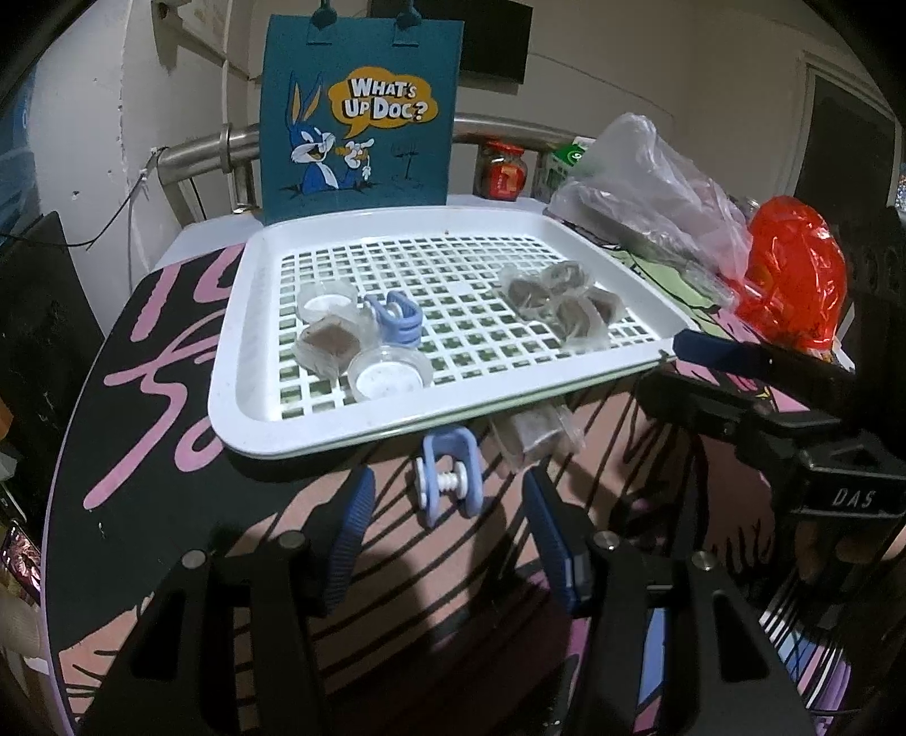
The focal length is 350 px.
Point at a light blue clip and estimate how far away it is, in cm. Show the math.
Location: (457, 443)
Endpoints: (416, 480), (480, 471)
Apparent size = √((480 - 416)² + (480 - 471)²) = 65 px
Real size ≈ 2.6 cm
Distance = focal length × real size / apparent size = 350 × 2.6 / 65 = 14.0 cm
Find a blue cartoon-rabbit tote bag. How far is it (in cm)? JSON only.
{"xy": [357, 95], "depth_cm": 32.1}
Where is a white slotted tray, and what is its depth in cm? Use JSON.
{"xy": [492, 361], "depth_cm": 19.8}
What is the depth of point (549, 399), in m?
0.170
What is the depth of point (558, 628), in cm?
10.7
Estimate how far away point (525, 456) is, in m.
0.155
